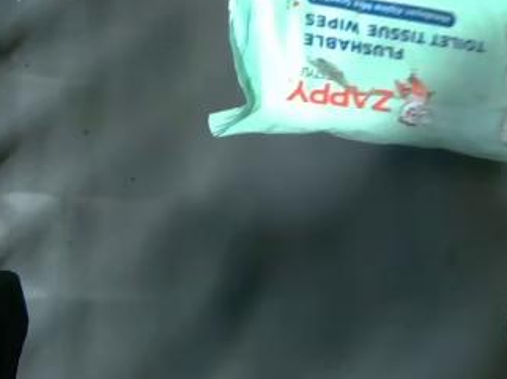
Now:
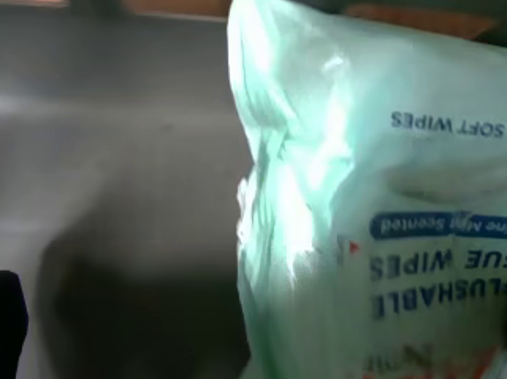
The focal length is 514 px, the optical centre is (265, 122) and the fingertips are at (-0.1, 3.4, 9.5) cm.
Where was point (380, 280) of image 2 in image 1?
[311, 25]
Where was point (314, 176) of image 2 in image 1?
out of view
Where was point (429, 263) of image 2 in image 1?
[344, 26]
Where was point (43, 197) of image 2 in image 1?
[131, 10]
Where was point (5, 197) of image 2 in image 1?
[109, 9]
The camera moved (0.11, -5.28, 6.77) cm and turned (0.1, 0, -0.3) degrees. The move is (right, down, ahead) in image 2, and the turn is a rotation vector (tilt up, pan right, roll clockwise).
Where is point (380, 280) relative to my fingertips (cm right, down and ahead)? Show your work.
Same point in image 1: (311, 25)
Lens distortion: small
With the camera's turn undone = (311, 25) rotated by (-0.1, 0, 0.3) degrees = (311, 26)
Disparity in y = 26 - 280 = -254 px
Pixels from centre = 26 - 122 = -96 px
Depth = (focal length * move down - pixels from centre * move ahead) / disparity = (514 * (-5.28) - (-96) * 6.77) / (-254) = (-2713.92 - (-649.92)) / (-254) = -2064 / (-254) = 8.1 cm
Right of the camera = (x - centre x) * depth / focal length = (380 - 265) * 8.1 / 514 = 1.8 cm
Down from the camera = (y - centre y) * depth / focal length = (280 - 122) * 8.1 / 514 = 2.5 cm
Offset = (right, down, depth) - fingertips = (1.8, 2.5, 8.1) - (-0.1, 3.4, 9.5) = (1.9, -0.9, -1.4) cm
Would closing now pinch that exact spot? maybe
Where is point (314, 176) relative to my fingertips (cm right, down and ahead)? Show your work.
Same point in image 1: out of view, so can't triangulate
Estimated depth: about 8.1 cm
Right of the camera = (x - centre x) * depth / focal length = (314 - 265) * 8.1 / 514 = 0.8 cm
Down from the camera = (y - centre y) * depth / focal length = (176 - 122) * 8.1 / 514 = 0.9 cm
Offset = (right, down, depth) - fingertips = (0.8, 0.9, 8.1) - (-0.1, 3.4, 9.5) = (0.9, -2.5, -1.4) cm
Would closing now pinch that exact spot? no
